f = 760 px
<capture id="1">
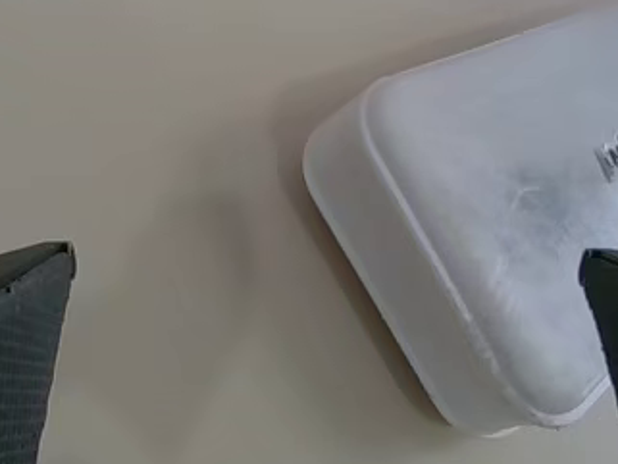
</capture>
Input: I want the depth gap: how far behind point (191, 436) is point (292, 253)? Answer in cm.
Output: Roughly 3.1 centimetres farther from the camera.
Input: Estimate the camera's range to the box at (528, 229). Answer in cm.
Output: It's 16.3 centimetres away.
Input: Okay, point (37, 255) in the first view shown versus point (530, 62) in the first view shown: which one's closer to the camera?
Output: Point (37, 255) in the first view shown is closer to the camera.
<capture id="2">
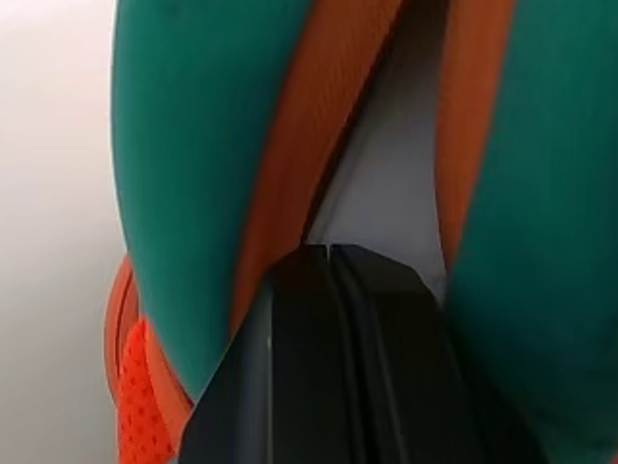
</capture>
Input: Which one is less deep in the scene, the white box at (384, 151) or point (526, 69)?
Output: Point (526, 69) is in front.
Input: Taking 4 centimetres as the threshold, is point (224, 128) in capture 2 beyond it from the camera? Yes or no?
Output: Yes
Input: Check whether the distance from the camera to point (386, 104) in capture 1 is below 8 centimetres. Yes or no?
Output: No
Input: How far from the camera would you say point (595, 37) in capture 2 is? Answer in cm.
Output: Roughly 6.6 centimetres.
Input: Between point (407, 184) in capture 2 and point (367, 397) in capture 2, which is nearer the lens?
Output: The nearer one is point (367, 397) in capture 2.
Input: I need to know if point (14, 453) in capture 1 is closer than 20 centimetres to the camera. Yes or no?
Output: Yes
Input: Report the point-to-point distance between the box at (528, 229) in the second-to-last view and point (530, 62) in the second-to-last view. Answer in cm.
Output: It's about 5.0 centimetres.
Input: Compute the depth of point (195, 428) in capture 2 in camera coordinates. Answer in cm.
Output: Around 6.7 centimetres.
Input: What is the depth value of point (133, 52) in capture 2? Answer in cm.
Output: Looks like 8.0 centimetres.
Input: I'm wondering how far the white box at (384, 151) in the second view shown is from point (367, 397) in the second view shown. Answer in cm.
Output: Just about 3.5 centimetres.
